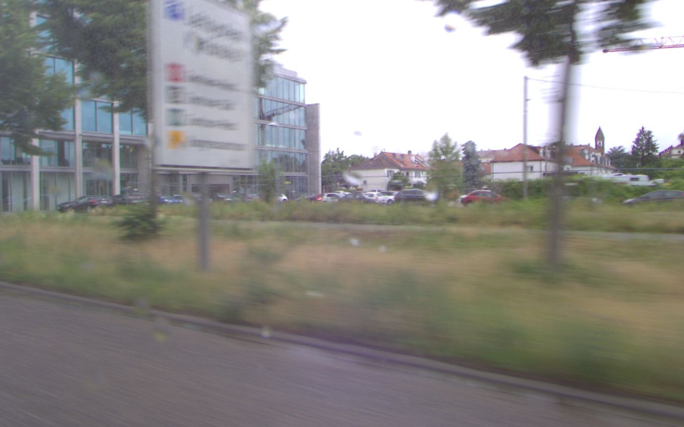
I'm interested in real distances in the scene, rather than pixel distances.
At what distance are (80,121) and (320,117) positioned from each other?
125ft

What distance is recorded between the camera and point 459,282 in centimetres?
810

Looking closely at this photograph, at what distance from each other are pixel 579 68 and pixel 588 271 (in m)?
3.15

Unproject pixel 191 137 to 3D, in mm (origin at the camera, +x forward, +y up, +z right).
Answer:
(8131, 1218, -2510)

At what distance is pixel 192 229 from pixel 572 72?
489 inches

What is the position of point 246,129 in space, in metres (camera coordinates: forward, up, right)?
(9.27, 1.54, -1.81)

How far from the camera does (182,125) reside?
794cm

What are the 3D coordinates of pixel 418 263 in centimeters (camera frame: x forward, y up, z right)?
(991, -97, 153)

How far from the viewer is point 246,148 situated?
9290 millimetres

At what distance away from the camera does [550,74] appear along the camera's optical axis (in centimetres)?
777

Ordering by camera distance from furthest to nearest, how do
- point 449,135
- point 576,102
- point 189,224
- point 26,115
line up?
point 449,135, point 26,115, point 189,224, point 576,102

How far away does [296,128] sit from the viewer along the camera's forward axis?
2902 inches

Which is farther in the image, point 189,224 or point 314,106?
point 314,106

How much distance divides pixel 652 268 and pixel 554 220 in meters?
2.34

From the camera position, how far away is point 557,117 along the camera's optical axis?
7921 mm

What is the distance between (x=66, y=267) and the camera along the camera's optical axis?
8287 mm

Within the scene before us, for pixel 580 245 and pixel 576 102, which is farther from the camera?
pixel 580 245

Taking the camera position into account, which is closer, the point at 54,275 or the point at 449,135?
the point at 54,275

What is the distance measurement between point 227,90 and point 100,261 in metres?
4.07

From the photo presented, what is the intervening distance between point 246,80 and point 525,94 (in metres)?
28.1

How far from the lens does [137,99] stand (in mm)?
12954

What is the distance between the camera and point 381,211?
66.8ft

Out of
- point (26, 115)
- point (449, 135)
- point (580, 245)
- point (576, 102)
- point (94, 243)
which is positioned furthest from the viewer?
point (449, 135)
